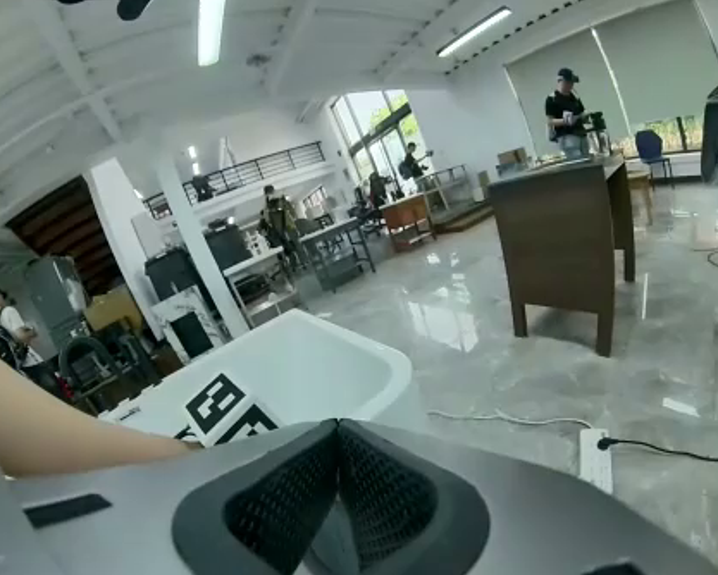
Prompt: Please tell me whether the spot at pixel (420,341) or the spot at pixel (379,76) is farther from the camera. Reply in plain English.
Response: My answer is the spot at pixel (379,76).

Prompt: I'd like the distance from the camera to the spot at pixel (129,296). Reply in plain English.
Response: Around 2.38 meters.

Prompt: If you stretched a string from the spot at pixel (431,269) straight to the spot at pixel (420,341), how long would it be? Reply in plain English.
Response: About 1.41 meters, straight-line.

Prompt: I wonder if the spot at pixel (575,348) is further away from the camera than the spot at pixel (152,111). Answer yes or no.
Response: No

Prompt: Pick the nearer of the spot at pixel (431,269) and the spot at pixel (283,290). Reply in plain English.
Response: The spot at pixel (431,269) is nearer the lens.

Prompt: I'd like to know the distance between the spot at pixel (575,348) and the spot at pixel (283,290). Reply in plain English.
Response: They're about 3.00 meters apart.

